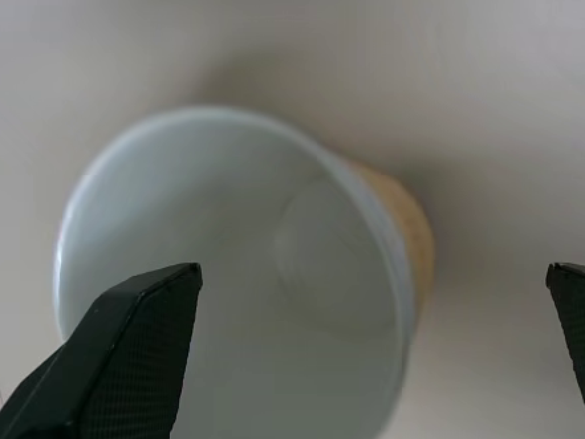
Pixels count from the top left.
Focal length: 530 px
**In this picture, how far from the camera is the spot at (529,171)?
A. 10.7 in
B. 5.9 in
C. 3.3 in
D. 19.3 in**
B

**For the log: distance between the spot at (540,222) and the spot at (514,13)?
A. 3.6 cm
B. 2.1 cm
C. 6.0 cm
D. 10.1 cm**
C

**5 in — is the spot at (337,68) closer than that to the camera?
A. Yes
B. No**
B

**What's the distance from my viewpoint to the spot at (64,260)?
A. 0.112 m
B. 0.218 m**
A

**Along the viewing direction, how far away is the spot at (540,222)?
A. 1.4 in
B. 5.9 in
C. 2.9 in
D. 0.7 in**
B

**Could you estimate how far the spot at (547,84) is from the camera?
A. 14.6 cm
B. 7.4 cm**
A

